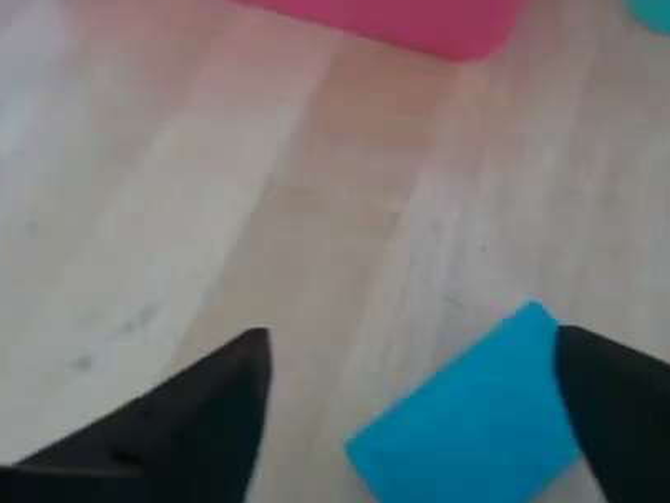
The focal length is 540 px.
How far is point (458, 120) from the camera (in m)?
0.19
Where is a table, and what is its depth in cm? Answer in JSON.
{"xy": [160, 214], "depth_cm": 17.7}
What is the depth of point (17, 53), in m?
0.22
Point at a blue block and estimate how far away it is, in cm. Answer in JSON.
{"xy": [471, 430], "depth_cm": 13.4}
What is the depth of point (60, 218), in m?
0.18
